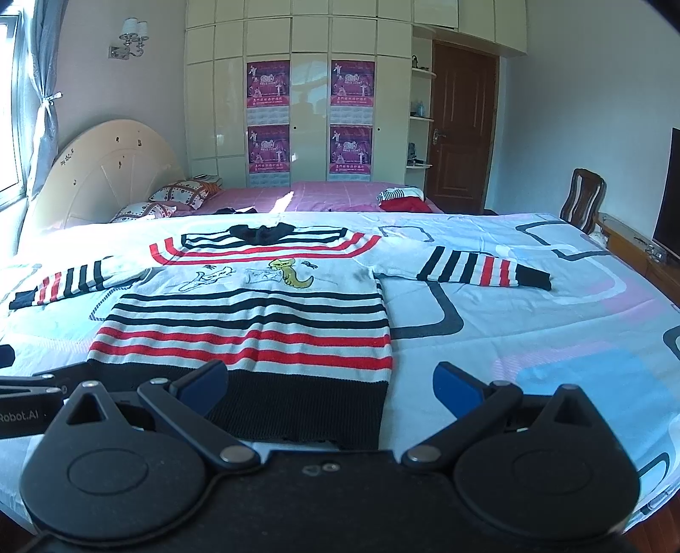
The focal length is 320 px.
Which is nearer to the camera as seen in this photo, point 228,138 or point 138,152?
point 138,152

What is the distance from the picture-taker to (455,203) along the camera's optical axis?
351.1cm

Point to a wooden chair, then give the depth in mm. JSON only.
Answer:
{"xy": [582, 203], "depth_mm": 1913}

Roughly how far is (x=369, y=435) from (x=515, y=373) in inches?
8.30

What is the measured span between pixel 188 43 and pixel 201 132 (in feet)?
3.061

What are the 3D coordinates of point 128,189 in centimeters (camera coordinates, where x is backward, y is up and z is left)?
(-163.3, 64.5, 129.8)

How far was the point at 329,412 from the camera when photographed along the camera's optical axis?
310mm

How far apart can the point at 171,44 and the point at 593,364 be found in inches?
123.74

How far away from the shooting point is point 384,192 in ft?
6.156

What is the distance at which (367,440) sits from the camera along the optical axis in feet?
0.914

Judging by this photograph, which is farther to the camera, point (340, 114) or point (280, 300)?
point (340, 114)

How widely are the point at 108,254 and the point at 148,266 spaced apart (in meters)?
0.177

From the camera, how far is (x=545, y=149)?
7.672ft

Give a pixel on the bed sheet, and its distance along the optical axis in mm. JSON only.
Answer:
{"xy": [531, 340], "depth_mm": 402}

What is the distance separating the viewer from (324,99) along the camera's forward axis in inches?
96.62

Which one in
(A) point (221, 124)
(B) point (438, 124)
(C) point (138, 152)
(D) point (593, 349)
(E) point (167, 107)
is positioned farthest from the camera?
(B) point (438, 124)

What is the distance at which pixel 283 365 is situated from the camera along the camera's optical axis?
369 mm

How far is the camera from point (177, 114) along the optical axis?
2.254m

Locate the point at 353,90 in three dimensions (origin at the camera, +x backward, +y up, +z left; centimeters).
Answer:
(-242.2, 177.8, -17.3)
